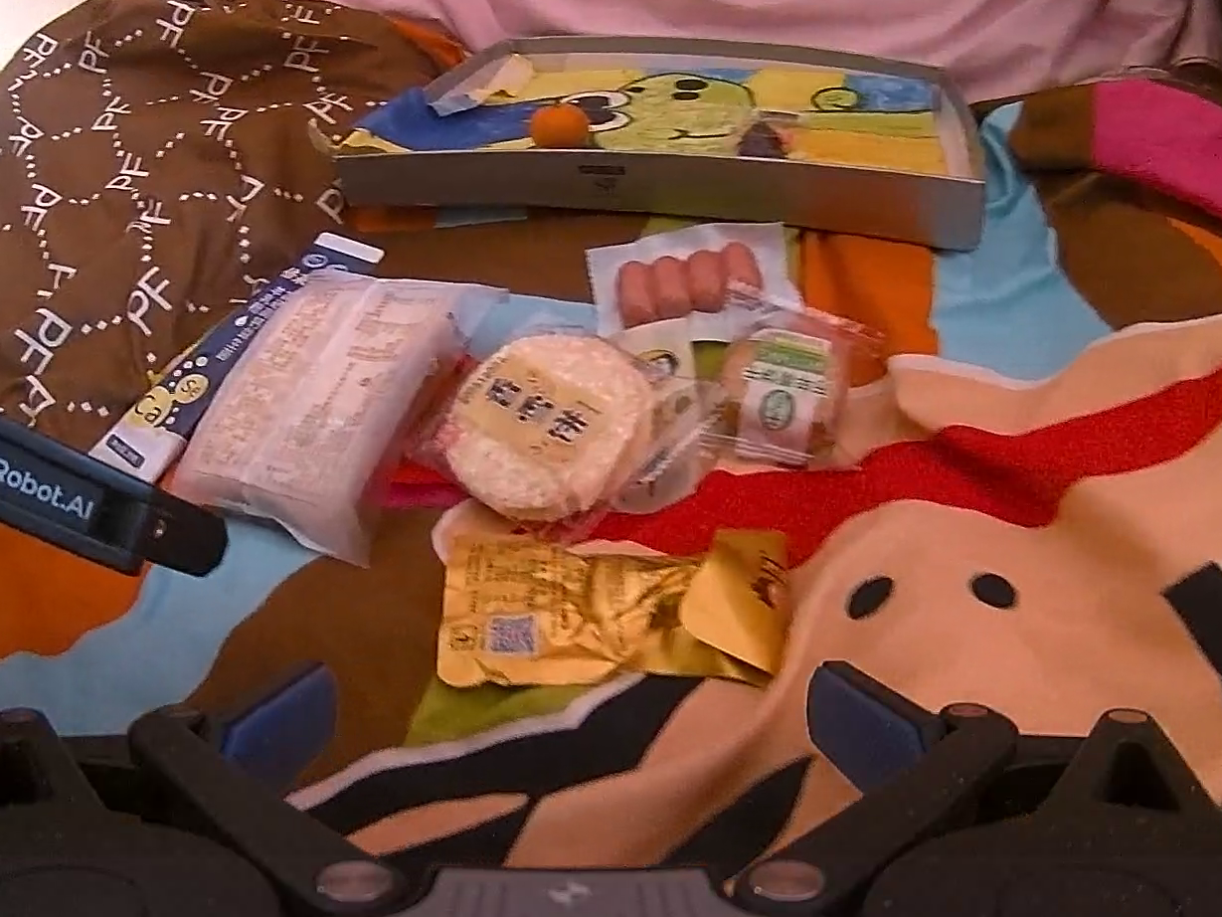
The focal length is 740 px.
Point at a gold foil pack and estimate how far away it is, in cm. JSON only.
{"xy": [534, 613], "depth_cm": 19.8}
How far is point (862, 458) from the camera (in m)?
0.256
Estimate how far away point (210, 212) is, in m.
0.370
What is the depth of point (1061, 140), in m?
0.289
